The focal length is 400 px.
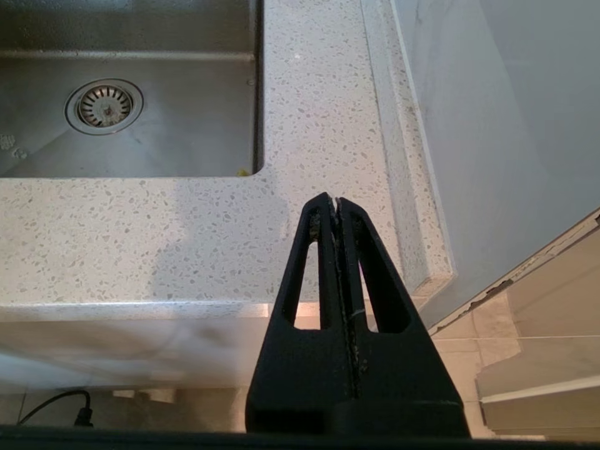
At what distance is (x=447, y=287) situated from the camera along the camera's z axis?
0.242 metres

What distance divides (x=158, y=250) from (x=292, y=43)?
0.221 m

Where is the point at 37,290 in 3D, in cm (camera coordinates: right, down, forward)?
(-18.5, 4.6, 28.1)

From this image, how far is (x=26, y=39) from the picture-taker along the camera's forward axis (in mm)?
598

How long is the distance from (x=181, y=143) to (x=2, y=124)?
262mm

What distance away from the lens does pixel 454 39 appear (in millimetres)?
228

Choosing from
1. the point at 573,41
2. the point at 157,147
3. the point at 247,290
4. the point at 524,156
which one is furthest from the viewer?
the point at 157,147

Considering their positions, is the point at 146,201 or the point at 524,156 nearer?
the point at 524,156

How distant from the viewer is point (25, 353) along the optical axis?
379 millimetres

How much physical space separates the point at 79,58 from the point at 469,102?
0.634m

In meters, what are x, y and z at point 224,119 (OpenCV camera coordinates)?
(-0.113, -0.157, 0.597)

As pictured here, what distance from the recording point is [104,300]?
279 mm

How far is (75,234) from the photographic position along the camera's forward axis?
0.300 meters

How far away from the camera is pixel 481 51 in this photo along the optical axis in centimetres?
20.2

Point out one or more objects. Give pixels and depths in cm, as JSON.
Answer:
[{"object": "bench", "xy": [83, 243], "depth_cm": 29.7}]

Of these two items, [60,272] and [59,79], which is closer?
[60,272]

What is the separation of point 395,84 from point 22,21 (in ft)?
1.909

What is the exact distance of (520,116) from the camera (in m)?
0.174
